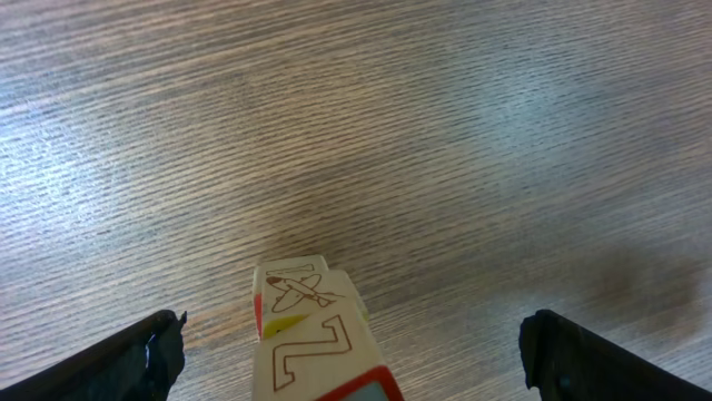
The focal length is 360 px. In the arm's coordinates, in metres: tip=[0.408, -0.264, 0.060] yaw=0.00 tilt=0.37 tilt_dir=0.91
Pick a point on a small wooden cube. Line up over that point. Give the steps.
Small wooden cube: at (319, 362)
Spot straight below the gripper: (353, 329)
Offset right in the image ≈ -0.011 m
Offset up in the image ≈ 0.001 m
Image right, in the arm's axes = (cos(yaw), sin(yaw)) = (cos(0.00), sin(0.00)) = (1.000, 0.000)
Image up, in the arm's axes = (-sin(yaw), cos(yaw)) = (0.000, 1.000)
Move = offset right * image right + offset up * image up = -0.011 * (1.000, 0.000) + 0.001 * (0.000, 1.000) = (-0.011, 0.001) m
Target = tip + move = (0.408, -0.264) + (-0.011, 0.001) = (0.397, -0.263) m
Distance to move = sqrt((-0.011)^2 + 0.001^2) = 0.011 m
Lined up before moving (within 0.02 m)? 0.011 < 0.02, so yes
